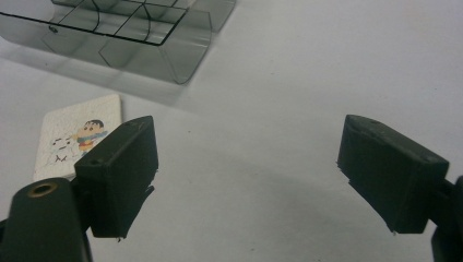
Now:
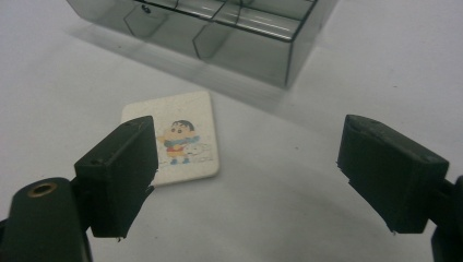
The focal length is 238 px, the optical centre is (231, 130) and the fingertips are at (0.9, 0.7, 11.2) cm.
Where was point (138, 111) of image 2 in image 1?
[57, 117]
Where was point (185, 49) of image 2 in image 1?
[99, 61]
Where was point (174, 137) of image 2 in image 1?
[86, 134]
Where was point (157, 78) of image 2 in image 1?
[78, 87]
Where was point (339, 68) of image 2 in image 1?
[230, 63]
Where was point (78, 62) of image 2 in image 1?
[6, 81]
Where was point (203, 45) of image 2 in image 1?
[111, 55]
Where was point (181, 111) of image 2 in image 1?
[94, 113]
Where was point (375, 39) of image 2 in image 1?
[261, 37]
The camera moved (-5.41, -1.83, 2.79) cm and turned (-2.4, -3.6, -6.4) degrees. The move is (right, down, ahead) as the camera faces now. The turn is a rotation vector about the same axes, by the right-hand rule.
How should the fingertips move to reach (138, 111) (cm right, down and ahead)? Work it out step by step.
Match in image 1: (57, 117)
Lens distortion: small
Corrected for the turn = (57, 117) rotated by (2.4, 3.6, 6.4) degrees = (81, 90)
Disparity in x = 81 - 138 = -57 px
Pixels from centre = 81 - 231 = -150 px
Depth = (focal length * move right - pixels from centre * move ahead) / disparity = (238 * (-5.41) - (-150) * 2.79) / (-57) = (-1287.58 - (-418.5)) / (-57) = -869.08 / (-57) = 15.2 cm
Right of the camera = (x - centre x) * depth / focal length = (138 - 231) * 15.2 / 238 = -5.9 cm
Down from the camera = (y - centre y) * depth / focal length = (111 - 130) * 15.2 / 238 = -1.2 cm
Offset = (right, down, depth) - fingertips = (-5.9, -1.2, 15.2) - (0.9, 0.7, 11.2) = (-6.8, -1.9, 4.0) cm
Between the fingers? no
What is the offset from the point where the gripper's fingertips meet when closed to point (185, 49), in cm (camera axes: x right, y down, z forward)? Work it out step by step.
Match in image 1: (99, 61)
Lens distortion: small
Corrected for the turn = (99, 61) rotated by (2.4, 3.6, 6.4) degrees = (125, 39)
Disparity in x = 125 - 185 = -60 px
Pixels from centre = 125 - 231 = -106 px
Depth = (focal length * move right - pixels from centre * move ahead) / disparity = (238 * (-5.41) - (-106) * 2.79) / (-60) = (-1287.58 - (-295.74)) / (-60) = -991.84 / (-60) = 16.5 cm
Right of the camera = (x - centre x) * depth / focal length = (185 - 231) * 16.5 / 238 = -3.2 cm
Down from the camera = (y - centre y) * depth / focal length = (49 - 130) * 16.5 / 238 = -5.6 cm
Offset = (right, down, depth) - fingertips = (-3.2, -5.6, 16.5) - (0.9, 0.7, 11.2) = (-4.1, -6.3, 5.3) cm
Between the fingers? no
